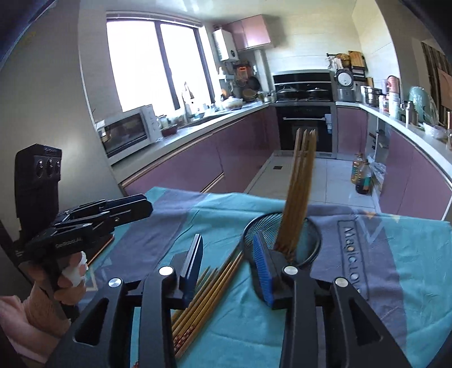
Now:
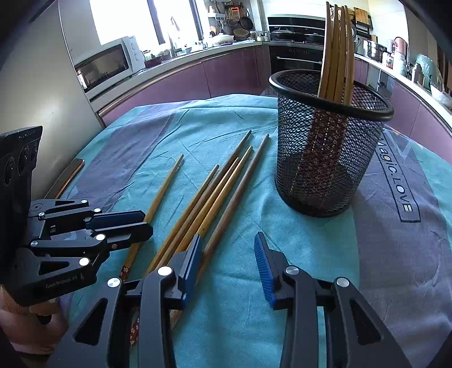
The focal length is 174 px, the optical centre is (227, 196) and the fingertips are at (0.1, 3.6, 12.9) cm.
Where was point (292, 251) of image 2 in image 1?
[256, 324]
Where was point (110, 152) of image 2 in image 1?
[137, 235]
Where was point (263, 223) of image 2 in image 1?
[240, 307]
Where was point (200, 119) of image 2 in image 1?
[207, 221]
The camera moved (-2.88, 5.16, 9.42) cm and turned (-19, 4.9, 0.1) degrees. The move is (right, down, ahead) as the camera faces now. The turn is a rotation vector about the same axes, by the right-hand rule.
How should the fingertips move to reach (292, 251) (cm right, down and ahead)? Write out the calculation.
Match in image 1: (256, 324)
Lens distortion: significant, but it mostly cancels in the depth
Corrected for the turn = (256, 324) rotated by (19, -4.9, -0.1) degrees = (238, 250)
Shift in x = 238 - 292 = -54 px
Pixels from centre = 238 - 227 = 11 px
Depth = (focal length · move right - pixels from centre · move ahead) / shift = (174 · (-2.88) - 11 · 9.42) / (-54) = (-501.12 - 103.62) / (-54) = -604.74 / (-54) = 11.2 cm
Right of the camera ≈ 4.6 cm
Down from the camera ≈ 3.9 cm
From the fingertips = (right, down, depth) - fingertips = (4.6, 3.9, 11.2) - (0.1, 3.6, 12.9) = (4.5, 0.3, -1.7) cm
Would the fingertips close on that exact spot? maybe
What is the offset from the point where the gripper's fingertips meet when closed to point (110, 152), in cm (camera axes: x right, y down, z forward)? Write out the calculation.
Match in image 1: (137, 235)
Lens distortion: too large to triangulate
Depth by eye ≈ 24.7 cm
Right of the camera ≈ -20.5 cm
Down from the camera ≈ -7.7 cm
From the fingertips = (right, down, depth) - fingertips = (-20.5, -7.7, 24.7) - (0.1, 3.6, 12.9) = (-20.6, -11.3, 11.8) cm
Would the fingertips close on that exact spot? no
